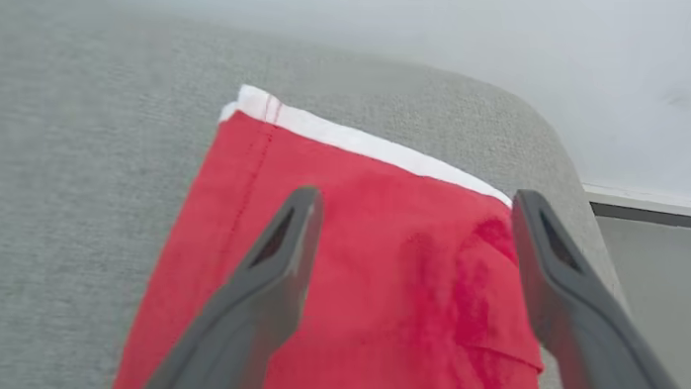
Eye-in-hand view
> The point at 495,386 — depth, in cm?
19.9 centimeters
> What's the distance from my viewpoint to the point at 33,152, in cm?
23.9 centimeters
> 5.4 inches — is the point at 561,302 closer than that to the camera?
yep
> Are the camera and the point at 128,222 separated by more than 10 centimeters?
yep
